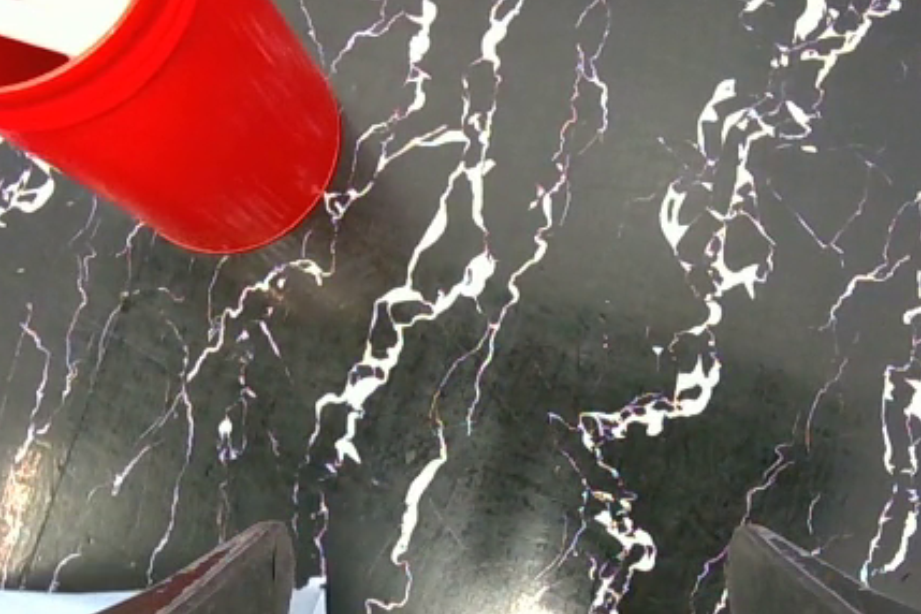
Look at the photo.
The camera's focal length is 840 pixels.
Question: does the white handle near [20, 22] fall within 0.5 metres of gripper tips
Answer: yep

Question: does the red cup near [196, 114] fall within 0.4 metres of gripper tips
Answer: yep

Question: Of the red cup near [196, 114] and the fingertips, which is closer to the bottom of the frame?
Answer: the fingertips

